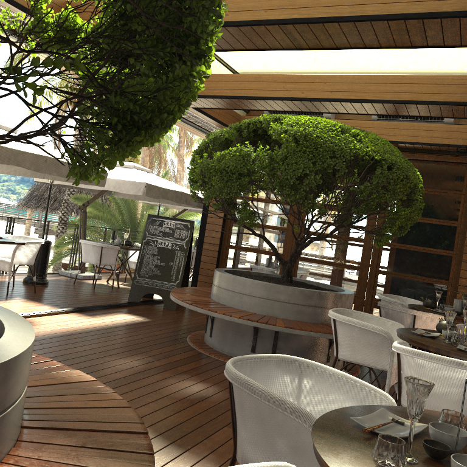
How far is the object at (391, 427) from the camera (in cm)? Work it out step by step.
Edges: (351, 418), (427, 426)
Physical size ≈ 25.5 cm
Apparent size = √((427 − 351)² + (426 − 418)²) = 76 px
Focal length ≈ 540 px
Depth = focal length × physical size ÷ apparent size = 540 × 25.5 ÷ 76 = 181.2 cm
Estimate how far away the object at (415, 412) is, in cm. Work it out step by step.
Edges: (415, 376), (417, 464)
Physical size ≈ 25.2 cm
Apparent size = √((417 − 415)² + (464 − 376)²) = 88 px
Depth = focal length × physical size ÷ apparent size = 540 × 25.2 ÷ 88 = 154.6 cm
